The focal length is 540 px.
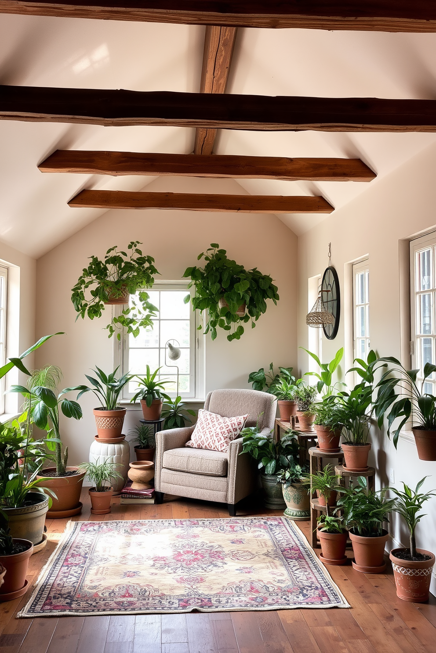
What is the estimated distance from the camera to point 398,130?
273 cm

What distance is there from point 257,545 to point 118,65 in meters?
3.26

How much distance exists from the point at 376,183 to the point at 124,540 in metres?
3.09

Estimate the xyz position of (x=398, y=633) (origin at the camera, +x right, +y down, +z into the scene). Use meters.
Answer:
(0.87, 1.48, 2.61)

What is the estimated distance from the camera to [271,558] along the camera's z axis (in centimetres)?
353

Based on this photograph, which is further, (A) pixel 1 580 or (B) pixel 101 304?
(B) pixel 101 304

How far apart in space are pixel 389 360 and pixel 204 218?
3231 millimetres

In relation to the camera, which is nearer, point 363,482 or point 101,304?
point 363,482

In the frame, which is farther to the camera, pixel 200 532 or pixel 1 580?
pixel 200 532

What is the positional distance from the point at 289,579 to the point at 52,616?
1.35m

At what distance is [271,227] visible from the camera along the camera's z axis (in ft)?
19.4

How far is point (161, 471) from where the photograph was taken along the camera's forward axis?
4766 mm

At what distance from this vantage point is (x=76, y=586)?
313 centimetres

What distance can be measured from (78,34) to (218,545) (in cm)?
326

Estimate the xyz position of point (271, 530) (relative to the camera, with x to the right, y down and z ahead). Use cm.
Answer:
(40, 154, 410)

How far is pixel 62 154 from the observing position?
370 cm

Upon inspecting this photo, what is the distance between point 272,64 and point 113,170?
4.20 ft

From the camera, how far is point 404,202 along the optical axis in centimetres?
330

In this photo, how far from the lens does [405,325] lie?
336 cm

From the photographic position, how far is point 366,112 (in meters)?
2.69

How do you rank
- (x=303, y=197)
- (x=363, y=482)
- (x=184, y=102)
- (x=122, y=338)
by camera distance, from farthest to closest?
(x=122, y=338)
(x=303, y=197)
(x=363, y=482)
(x=184, y=102)

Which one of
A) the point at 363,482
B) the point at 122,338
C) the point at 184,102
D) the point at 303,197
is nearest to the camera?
the point at 184,102

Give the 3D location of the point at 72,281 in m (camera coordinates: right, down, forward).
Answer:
(-1.52, -0.46, 5.66)
